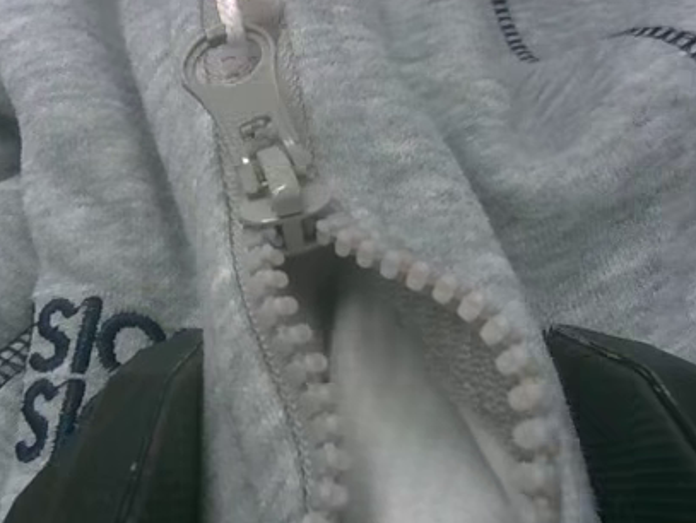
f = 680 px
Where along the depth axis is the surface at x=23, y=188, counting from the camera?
4.1 inches
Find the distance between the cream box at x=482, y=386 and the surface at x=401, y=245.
not in the image
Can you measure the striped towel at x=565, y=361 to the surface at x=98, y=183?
no striped towel in view
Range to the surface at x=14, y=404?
3.6 inches
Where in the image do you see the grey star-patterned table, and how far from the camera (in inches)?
grey star-patterned table not found
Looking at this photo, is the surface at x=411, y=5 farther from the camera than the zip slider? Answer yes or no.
yes
